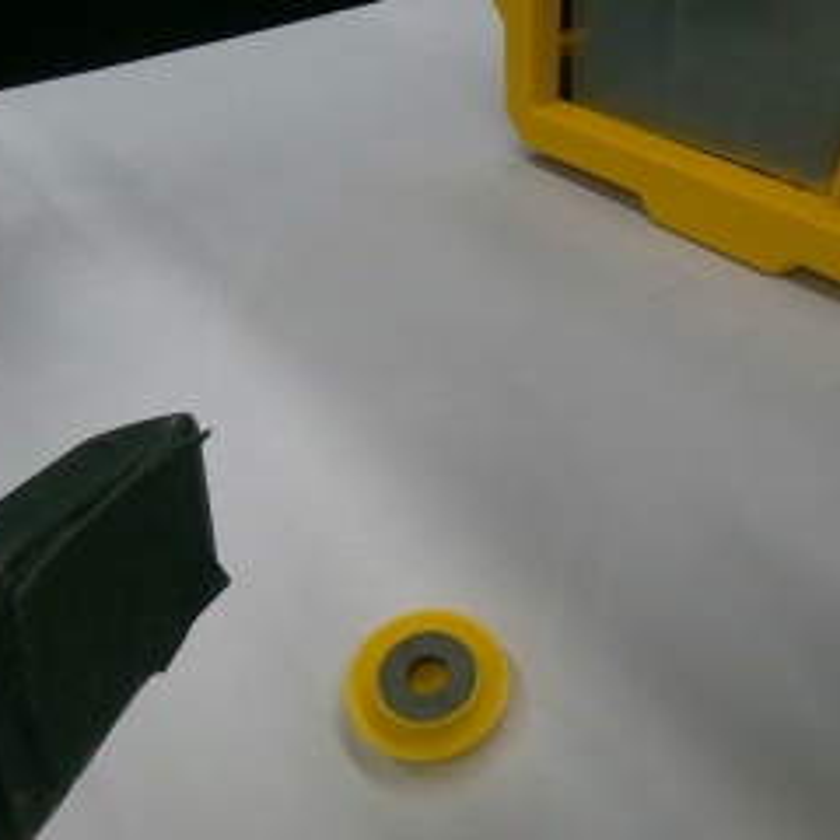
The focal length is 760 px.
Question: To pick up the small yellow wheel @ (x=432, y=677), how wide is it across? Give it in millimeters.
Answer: about 29 mm

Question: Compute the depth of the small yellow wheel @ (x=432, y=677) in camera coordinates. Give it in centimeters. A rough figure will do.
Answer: about 14 cm

